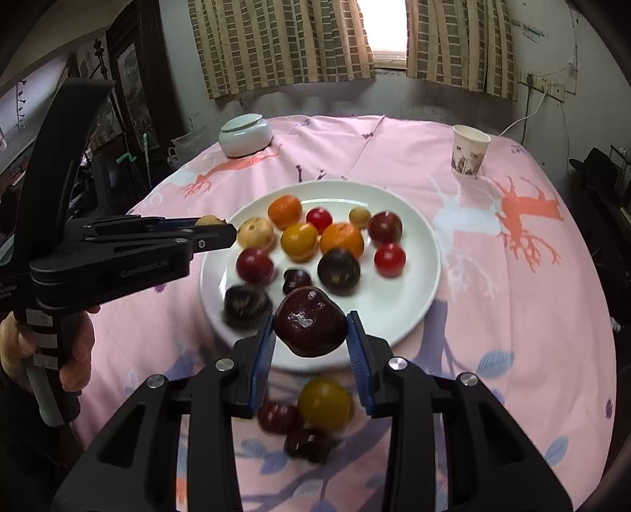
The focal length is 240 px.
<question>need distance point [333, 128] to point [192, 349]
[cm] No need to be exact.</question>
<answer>58 centimeters</answer>
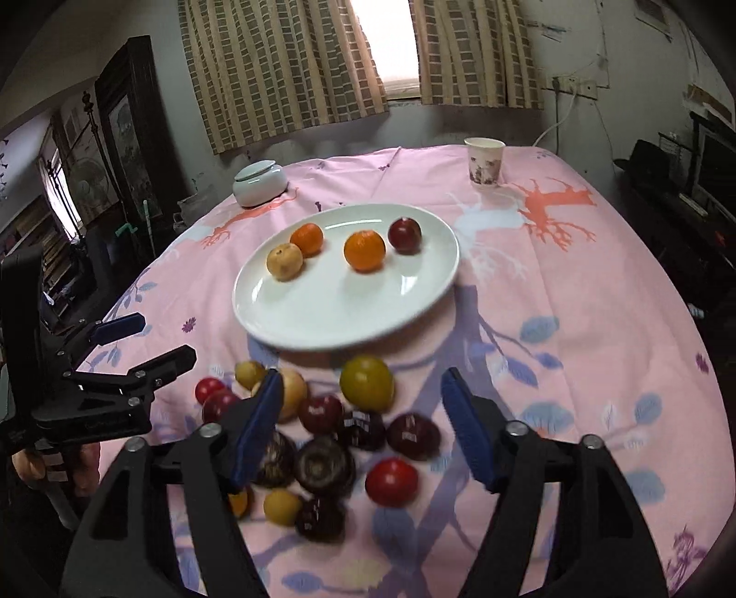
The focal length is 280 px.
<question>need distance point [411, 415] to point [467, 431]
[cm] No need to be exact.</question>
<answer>9 centimeters</answer>
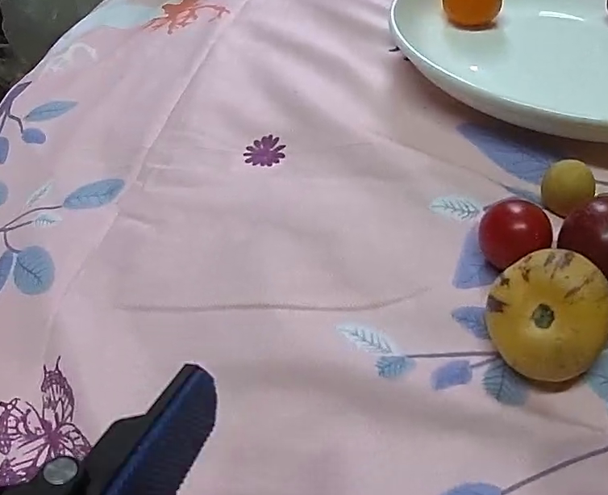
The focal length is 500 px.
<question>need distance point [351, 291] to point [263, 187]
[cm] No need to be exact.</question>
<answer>8 centimeters</answer>
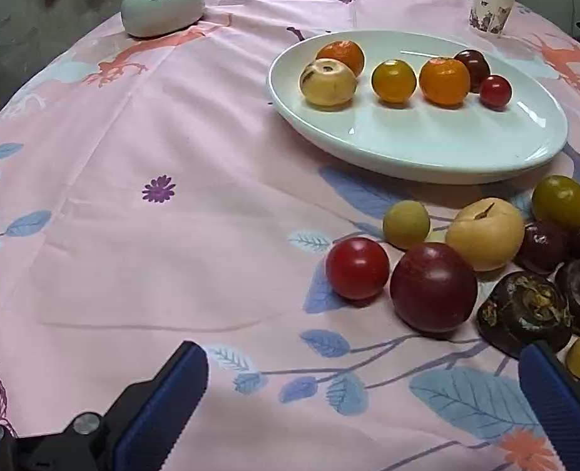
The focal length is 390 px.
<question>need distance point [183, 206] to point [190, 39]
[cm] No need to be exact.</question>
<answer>33 centimeters</answer>
